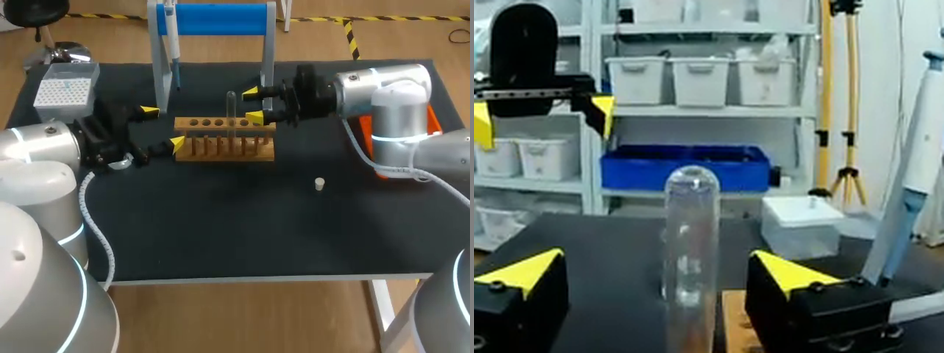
Q: Is the spot at pixel [619, 192] set back farther from the camera than the spot at pixel [612, 269]? Return a boolean.
A: true
Q: What's the camera depth reading for the tube at [691, 275], in feet?
A: 0.4
Q: The spot at pixel [612, 269] from the tube at [691, 275], distance, in feet?
A: 1.3
Q: What distance separates the spot at pixel [635, 68] from the camera, in feet?
A: 5.6
Q: Estimate depth: the spot at pixel [927, 56]. Give it in feet.
A: 0.9
